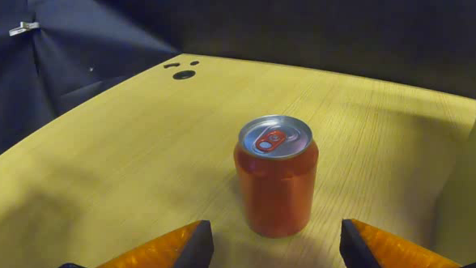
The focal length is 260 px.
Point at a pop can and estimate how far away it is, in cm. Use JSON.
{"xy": [276, 148], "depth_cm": 17.5}
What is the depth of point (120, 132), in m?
0.386
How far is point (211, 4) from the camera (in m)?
0.510
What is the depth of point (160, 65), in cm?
65.3
